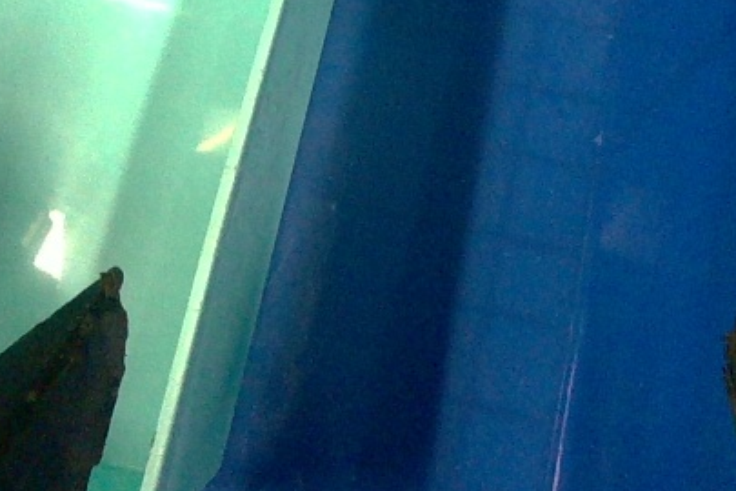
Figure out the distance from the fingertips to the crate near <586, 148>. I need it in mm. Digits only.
190
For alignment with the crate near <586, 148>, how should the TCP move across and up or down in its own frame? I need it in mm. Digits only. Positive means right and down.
(74, 69)
